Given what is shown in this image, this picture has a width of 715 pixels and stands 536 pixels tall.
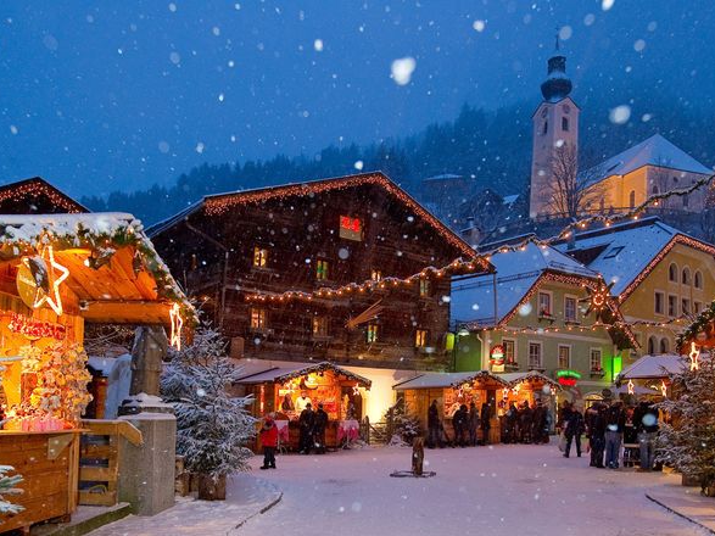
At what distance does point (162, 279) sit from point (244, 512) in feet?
12.0

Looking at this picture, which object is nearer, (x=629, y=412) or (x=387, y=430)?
(x=629, y=412)

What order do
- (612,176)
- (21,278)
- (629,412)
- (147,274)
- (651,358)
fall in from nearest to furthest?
(21,278), (147,274), (629,412), (651,358), (612,176)

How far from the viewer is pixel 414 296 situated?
1328 inches

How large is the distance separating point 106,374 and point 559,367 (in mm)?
23942

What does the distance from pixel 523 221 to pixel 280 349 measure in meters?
47.3

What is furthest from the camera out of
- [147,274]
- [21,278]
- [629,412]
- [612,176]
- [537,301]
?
[612,176]

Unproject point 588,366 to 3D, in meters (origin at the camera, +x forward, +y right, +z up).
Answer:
(39.76, 11.58, -4.91)

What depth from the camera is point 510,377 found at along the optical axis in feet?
105

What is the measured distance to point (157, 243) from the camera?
3124cm

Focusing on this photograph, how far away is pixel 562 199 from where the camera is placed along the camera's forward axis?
6913 centimetres

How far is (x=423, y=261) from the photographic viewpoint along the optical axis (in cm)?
3414

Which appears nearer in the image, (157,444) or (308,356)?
(157,444)

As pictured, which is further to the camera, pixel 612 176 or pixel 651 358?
pixel 612 176

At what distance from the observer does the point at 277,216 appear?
29286 millimetres

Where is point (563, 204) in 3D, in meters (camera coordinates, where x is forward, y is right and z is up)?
(69.07, 17.90, 5.56)

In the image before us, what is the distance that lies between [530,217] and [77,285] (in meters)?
67.0

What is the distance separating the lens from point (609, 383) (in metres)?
40.5

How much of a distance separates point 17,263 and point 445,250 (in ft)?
91.3

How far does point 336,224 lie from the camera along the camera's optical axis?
31.2m

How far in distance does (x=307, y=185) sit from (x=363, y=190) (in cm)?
325

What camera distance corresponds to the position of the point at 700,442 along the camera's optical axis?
13.4 metres

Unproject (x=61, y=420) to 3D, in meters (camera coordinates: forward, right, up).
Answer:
(8.68, -3.24, -1.67)
